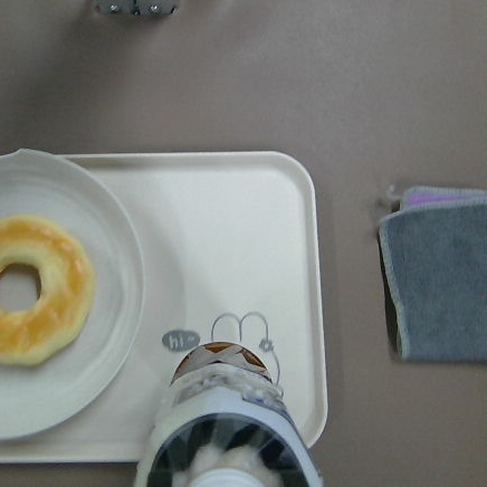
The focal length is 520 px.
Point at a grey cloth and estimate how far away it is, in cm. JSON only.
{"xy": [461, 252], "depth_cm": 39.1}
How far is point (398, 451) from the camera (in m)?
0.373
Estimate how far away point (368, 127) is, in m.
0.418
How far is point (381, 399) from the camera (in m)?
0.380
